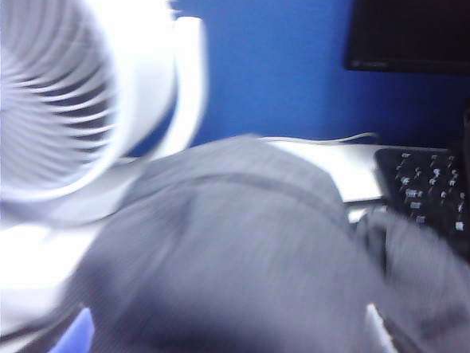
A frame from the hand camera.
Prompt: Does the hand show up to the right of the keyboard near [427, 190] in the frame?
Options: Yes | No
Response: No

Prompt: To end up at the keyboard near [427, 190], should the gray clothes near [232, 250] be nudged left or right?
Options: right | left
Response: right

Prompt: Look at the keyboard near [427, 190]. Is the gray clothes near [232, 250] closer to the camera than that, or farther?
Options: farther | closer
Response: closer

